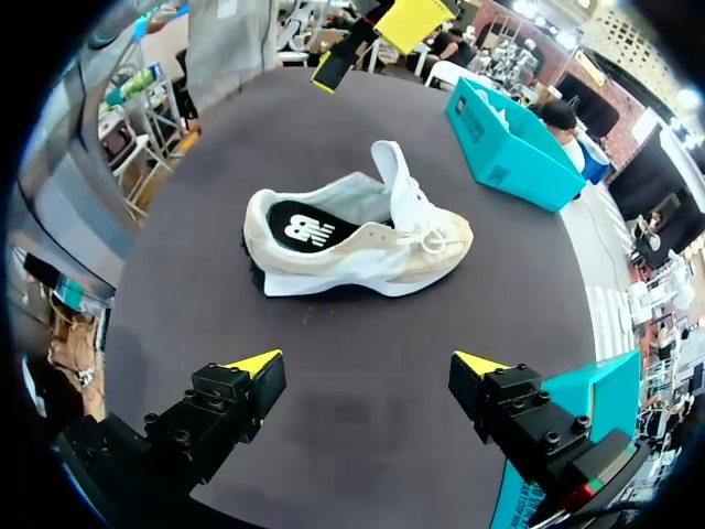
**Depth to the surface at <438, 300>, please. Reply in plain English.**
About 30.4 centimeters from the camera.

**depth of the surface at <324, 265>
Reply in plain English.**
I'd estimate 21.4 centimeters.

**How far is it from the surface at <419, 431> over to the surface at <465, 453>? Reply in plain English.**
It's about 8.5 centimeters.

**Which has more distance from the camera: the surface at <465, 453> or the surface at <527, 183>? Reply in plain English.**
The surface at <527, 183> is further.

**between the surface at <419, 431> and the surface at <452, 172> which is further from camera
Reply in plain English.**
Farther: the surface at <452, 172>

